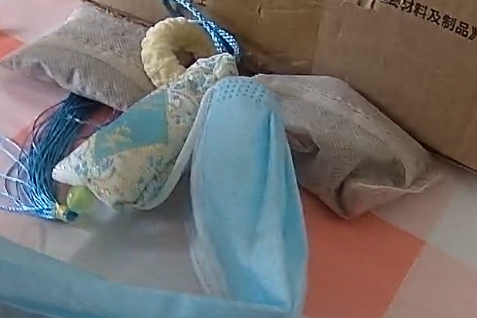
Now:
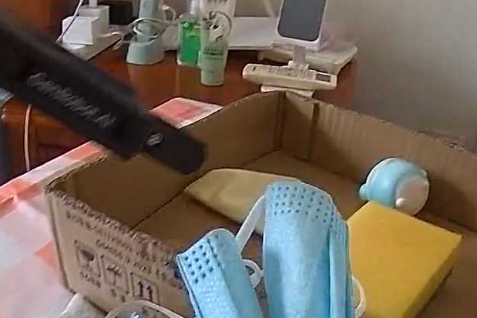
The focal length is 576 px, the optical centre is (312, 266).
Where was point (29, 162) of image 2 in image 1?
out of view
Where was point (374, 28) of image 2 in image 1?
out of view
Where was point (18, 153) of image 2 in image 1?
out of view
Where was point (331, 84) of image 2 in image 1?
out of view
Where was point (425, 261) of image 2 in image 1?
out of view
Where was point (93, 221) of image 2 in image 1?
out of view
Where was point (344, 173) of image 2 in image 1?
out of view
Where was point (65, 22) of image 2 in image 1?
out of view
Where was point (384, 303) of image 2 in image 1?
out of view
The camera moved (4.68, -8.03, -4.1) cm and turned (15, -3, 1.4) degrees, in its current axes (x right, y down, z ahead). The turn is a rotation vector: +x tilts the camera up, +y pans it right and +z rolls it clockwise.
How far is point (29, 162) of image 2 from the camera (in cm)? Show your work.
In image 1: out of view, so can't triangulate
Estimated depth ≈ 72.1 cm
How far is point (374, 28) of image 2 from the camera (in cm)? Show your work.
In image 1: out of view, so can't triangulate
Estimated depth ≈ 97.0 cm
